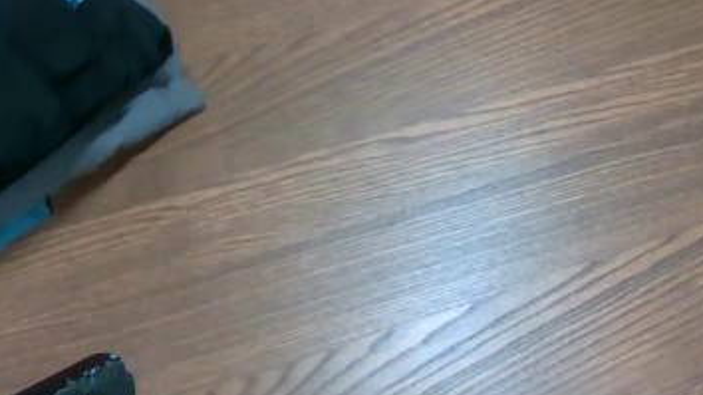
Next, the distance between the spot at 245,30 and the spot at 177,298. Use m. Leave out the unit.
Answer:
0.249
Next, the distance between the spot at 304,126 and the spot at 408,350. Use m. Leave out the unit.
Answer:
0.212
Next, the distance between the spot at 545,191 and the spot at 660,16. Use m. Leave out the unit.
Answer:
0.221
Is it the case that the spot at 245,30 lies farther from the camera than the spot at 519,376? Answer yes or no.
Answer:
yes
Tell me the distance from the viewpoint to the spot at 304,126. Use m. Leave out the unit.
Answer:
0.578
